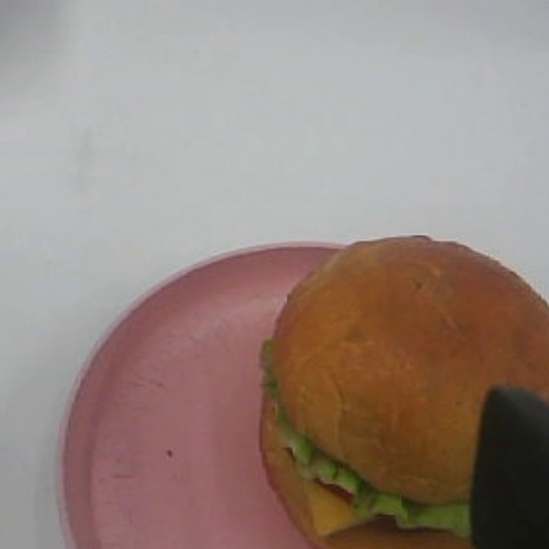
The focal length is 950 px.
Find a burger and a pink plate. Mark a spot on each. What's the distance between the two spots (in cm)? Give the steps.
Burger: pixel (412, 389), depth ≈ 30.1 cm
Pink plate: pixel (171, 502), depth ≈ 36.9 cm
Gap in the image plane ≈ 9.7 cm
Depth gap = 36.9 − 30.1 = 6.8 cm
Distance = √(gap in the image plane² + depth gap²) = √(9.7² + 6.8²) = 11.8 cm
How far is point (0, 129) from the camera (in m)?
0.53
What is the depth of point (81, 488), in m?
0.36
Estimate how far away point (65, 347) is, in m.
0.43
